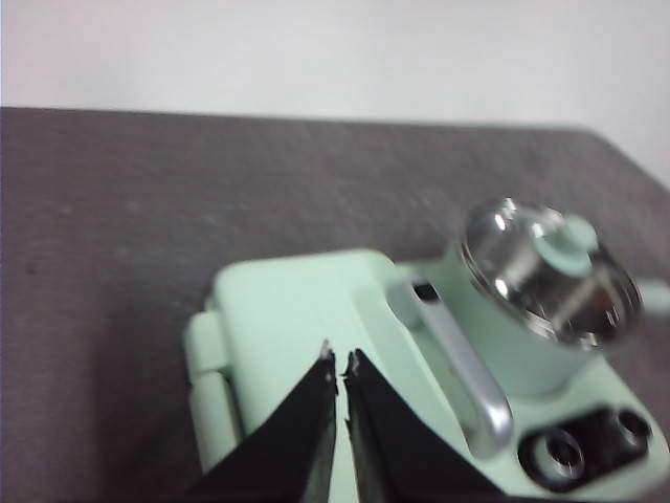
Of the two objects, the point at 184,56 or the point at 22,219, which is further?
the point at 184,56

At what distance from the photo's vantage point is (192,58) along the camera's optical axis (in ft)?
2.06

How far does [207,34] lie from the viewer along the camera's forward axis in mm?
616

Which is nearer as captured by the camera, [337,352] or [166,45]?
[337,352]

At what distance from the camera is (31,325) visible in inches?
15.51

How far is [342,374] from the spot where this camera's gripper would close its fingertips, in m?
0.21

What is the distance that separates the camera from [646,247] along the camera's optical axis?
0.75m

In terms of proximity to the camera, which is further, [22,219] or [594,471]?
[22,219]

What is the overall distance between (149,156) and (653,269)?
2.380 feet

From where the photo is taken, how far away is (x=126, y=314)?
423 millimetres

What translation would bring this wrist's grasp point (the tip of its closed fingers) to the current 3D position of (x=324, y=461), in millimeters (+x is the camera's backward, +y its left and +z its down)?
(38, 4, 15)

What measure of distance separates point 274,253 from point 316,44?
13.41 inches

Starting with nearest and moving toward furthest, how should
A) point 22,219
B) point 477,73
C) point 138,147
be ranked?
point 22,219, point 138,147, point 477,73

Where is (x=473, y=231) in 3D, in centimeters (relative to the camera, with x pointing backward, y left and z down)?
(-43.2, -11.9, -1.9)

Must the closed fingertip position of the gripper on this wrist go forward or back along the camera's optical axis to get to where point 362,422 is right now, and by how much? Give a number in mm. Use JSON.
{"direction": "back", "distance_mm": 44}

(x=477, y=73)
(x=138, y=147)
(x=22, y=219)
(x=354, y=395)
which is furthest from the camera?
(x=477, y=73)

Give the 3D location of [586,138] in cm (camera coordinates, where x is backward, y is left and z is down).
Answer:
(-101.0, -51.5, -23.9)

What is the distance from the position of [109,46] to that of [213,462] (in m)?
0.52

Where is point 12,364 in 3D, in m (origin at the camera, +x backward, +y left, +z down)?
(-0.367, 0.255, 0.086)

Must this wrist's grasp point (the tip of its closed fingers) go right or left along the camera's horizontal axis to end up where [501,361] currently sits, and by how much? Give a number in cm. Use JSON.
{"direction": "right", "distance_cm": 12.6}

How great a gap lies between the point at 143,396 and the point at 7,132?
38.4cm

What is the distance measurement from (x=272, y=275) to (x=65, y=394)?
7.04 inches

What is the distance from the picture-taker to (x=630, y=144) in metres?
1.21

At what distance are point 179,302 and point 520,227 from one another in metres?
0.33

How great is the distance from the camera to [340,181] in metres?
0.66

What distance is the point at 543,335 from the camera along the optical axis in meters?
0.35

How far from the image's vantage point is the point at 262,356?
329 mm
